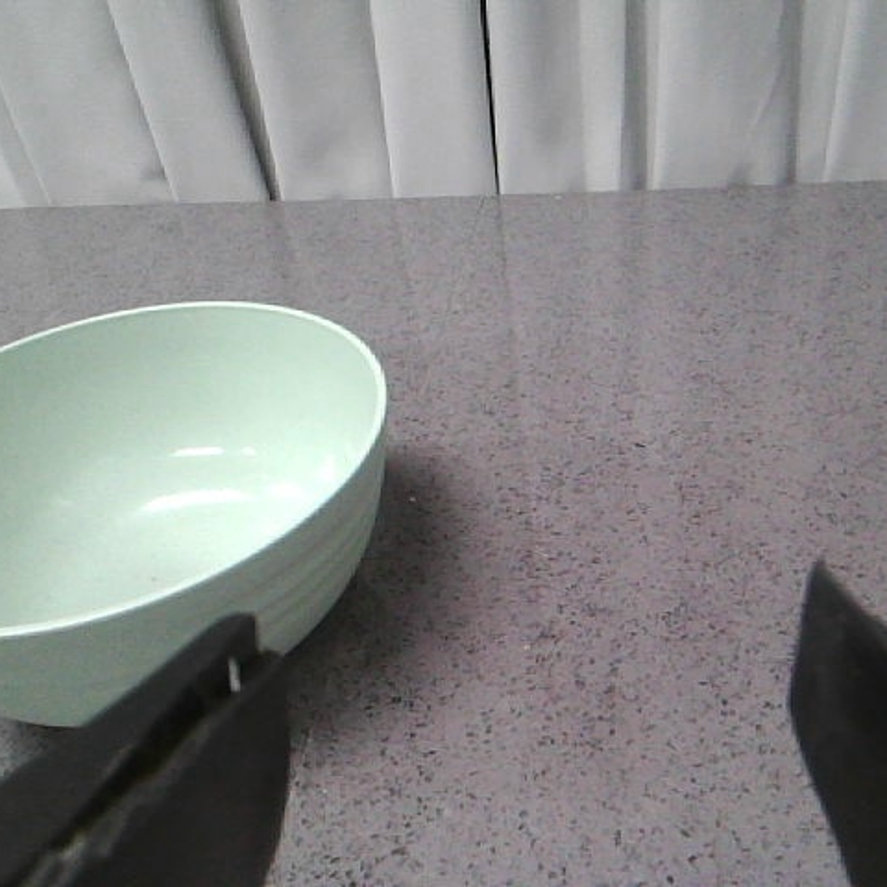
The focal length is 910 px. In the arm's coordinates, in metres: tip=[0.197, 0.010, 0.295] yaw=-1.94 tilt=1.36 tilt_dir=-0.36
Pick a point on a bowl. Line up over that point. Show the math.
Bowl: pixel (133, 464)
Where the gripper would land: below the image
Offset right in the image ≈ -0.193 m
Offset up in the image ≈ 0.264 m
Image right, in the arm's axes = (cos(yaw), sin(yaw)) = (cos(-1.94), sin(-1.94)) = (-0.361, -0.933)
Image up, in the arm's axes = (-sin(yaw), cos(yaw)) = (0.933, -0.361)
Move = offset right × image right + offset up × image up = -0.193 × (-0.361, -0.933) + 0.264 × (0.933, -0.361) = (0.316, 0.085) m
New position = tip + move = (0.197, 0.010) + (0.316, 0.085) = (0.513, 0.095) m
Length of the move = √(0.316² + 0.085²) = 0.327 m
Lined up before the move (within 0.02 m)? 0.327 ≥ 0.02, so no
